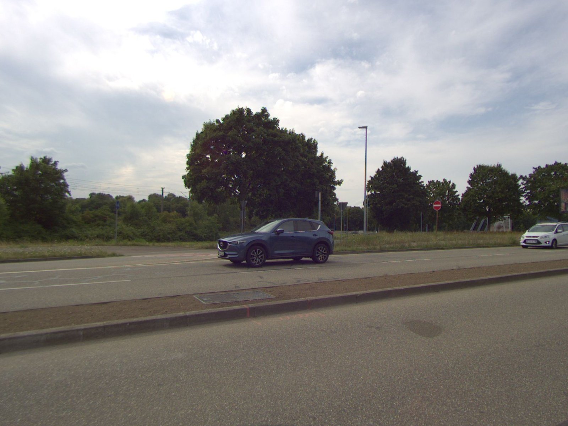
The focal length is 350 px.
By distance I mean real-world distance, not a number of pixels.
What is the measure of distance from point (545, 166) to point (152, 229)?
7387 centimetres

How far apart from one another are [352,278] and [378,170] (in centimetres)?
6345

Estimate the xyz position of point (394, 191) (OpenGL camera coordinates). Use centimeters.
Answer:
(2033, 375, -6520)

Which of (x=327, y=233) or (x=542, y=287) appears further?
(x=327, y=233)

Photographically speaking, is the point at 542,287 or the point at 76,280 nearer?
the point at 542,287

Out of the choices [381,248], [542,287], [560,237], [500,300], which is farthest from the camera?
[560,237]

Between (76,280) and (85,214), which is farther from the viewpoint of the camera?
(85,214)

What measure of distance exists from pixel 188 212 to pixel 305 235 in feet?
229

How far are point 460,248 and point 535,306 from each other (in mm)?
14587

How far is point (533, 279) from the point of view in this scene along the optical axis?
29.4 feet

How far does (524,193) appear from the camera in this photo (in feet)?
223

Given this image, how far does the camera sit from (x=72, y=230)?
48.7 metres

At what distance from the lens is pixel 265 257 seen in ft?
39.4

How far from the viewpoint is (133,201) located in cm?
6633

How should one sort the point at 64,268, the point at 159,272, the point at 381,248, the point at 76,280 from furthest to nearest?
the point at 381,248 → the point at 64,268 → the point at 159,272 → the point at 76,280

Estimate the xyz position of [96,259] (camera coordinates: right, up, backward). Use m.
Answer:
(-8.12, -1.94, -14.92)

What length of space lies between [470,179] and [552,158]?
13.6 metres

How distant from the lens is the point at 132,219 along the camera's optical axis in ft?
211

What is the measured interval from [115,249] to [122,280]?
13.3m

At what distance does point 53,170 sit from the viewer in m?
48.1

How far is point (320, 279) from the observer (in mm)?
8769

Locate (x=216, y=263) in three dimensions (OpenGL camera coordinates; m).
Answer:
(-2.47, -1.76, -12.67)

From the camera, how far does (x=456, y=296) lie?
690 cm
